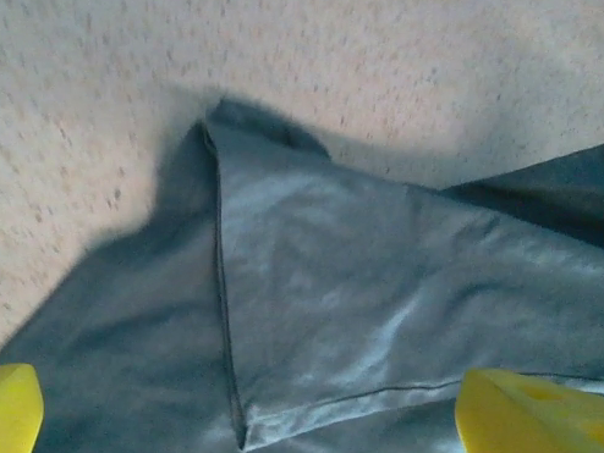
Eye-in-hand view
Looking at the gripper, is the grey shirt at column 377, row 289 off to its left or its right?
right

In gripper-forward terms, how far away is the grey shirt at column 377, row 289 from the tips?
around 141 mm

